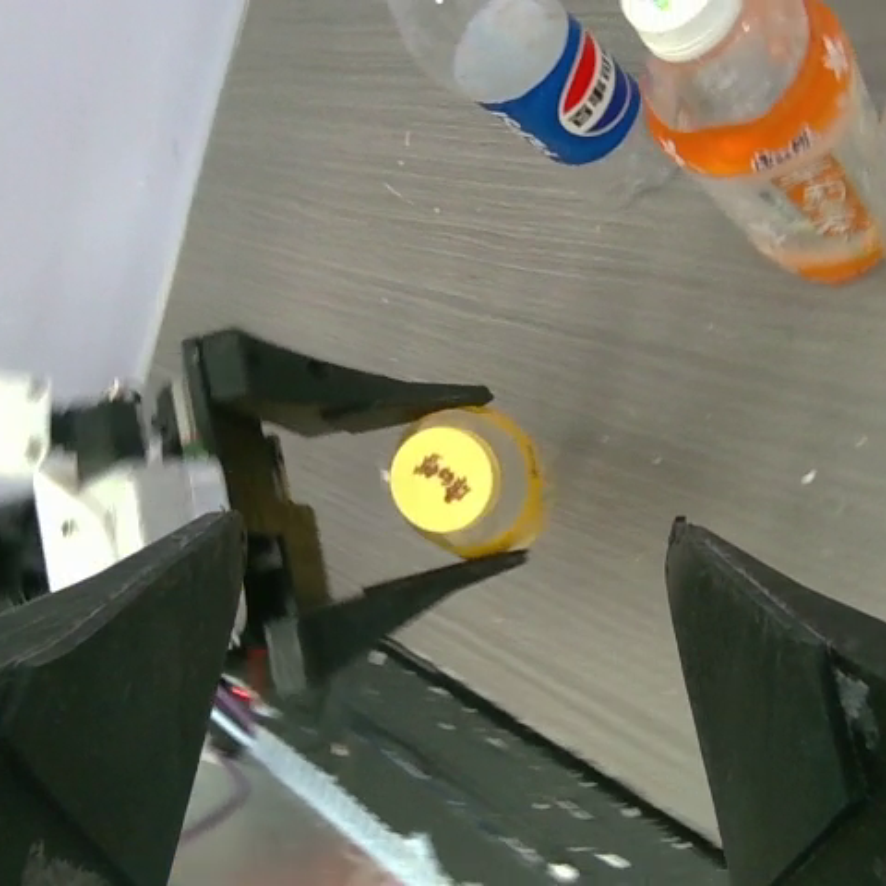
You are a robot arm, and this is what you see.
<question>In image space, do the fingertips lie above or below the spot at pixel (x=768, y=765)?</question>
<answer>above</answer>
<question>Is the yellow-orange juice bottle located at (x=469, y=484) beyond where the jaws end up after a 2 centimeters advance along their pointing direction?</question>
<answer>yes</answer>
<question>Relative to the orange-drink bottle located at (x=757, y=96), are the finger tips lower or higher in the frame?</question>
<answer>lower</answer>
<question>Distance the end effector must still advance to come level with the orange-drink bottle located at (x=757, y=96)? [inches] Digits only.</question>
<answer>6.2</answer>
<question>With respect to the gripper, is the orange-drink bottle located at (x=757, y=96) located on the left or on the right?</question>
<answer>right</answer>
